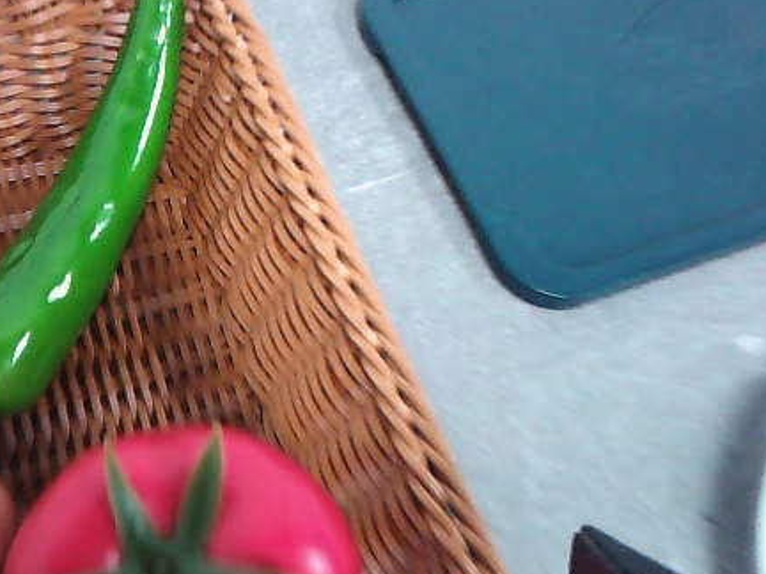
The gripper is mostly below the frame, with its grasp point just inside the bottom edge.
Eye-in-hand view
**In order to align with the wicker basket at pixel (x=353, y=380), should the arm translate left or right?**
Right

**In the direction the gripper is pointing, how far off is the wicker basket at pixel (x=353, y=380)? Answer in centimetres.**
9.4 centimetres

